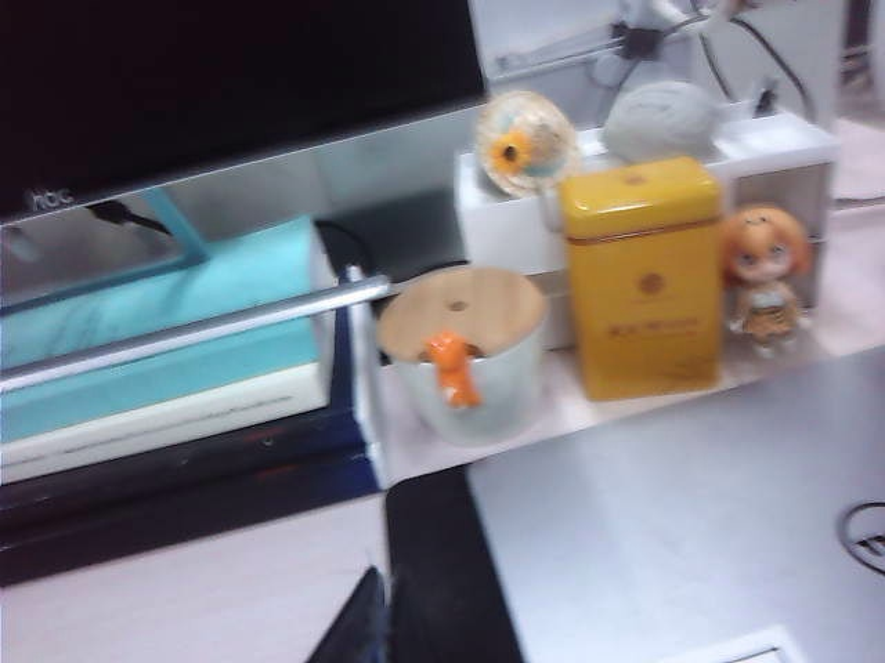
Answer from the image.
1. What forward advance puts the fingertips level with the silver laptop near column 692, row 499? [mm] A rough figure will do. Don't use digits.
one hundred fifty-six millimetres
2. to reach the silver laptop near column 692, row 499 do the jaws go right?
yes
